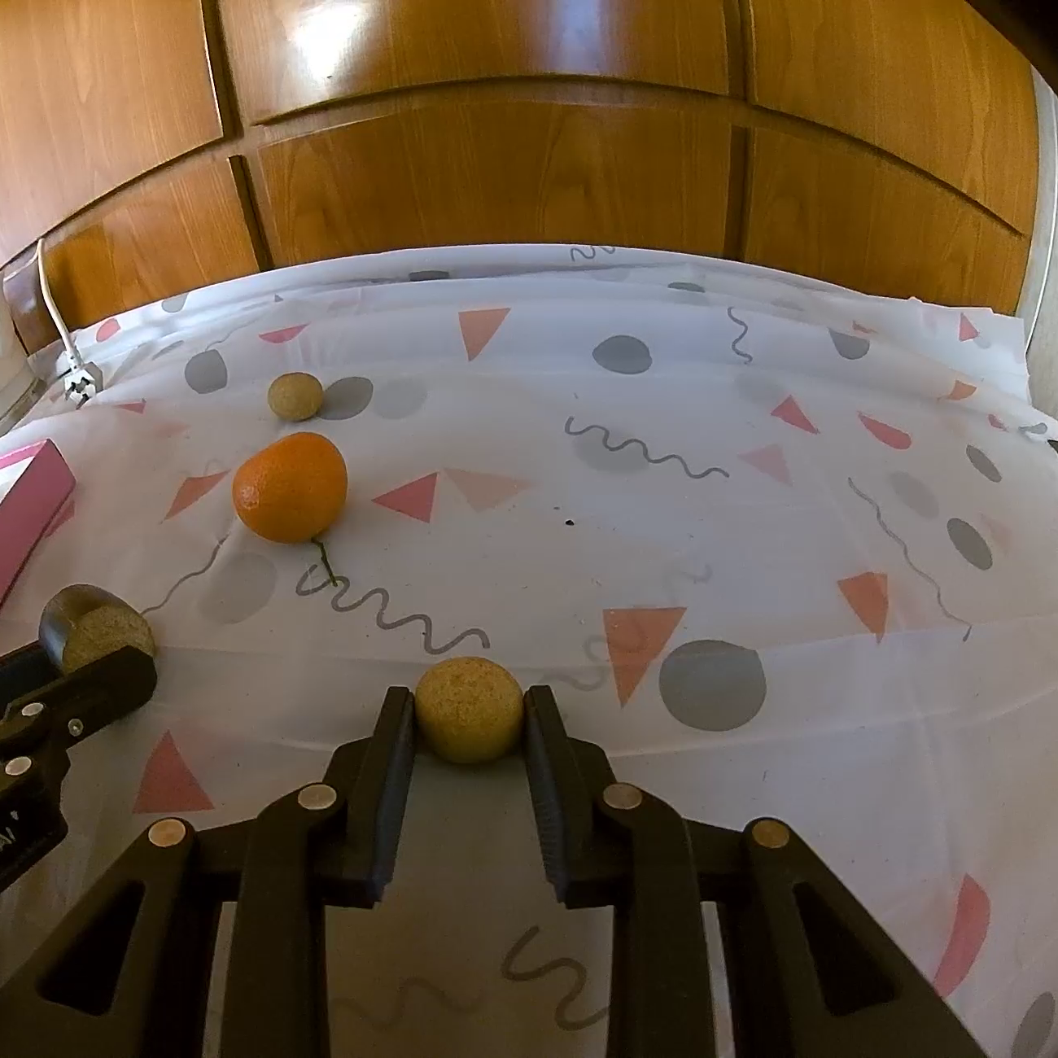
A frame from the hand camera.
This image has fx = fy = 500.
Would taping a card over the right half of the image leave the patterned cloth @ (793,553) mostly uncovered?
No.
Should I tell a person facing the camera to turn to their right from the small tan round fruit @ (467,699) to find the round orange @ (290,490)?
Yes.
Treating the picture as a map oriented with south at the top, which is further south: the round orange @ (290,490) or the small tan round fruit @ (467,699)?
The round orange.
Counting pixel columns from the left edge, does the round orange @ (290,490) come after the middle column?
No.
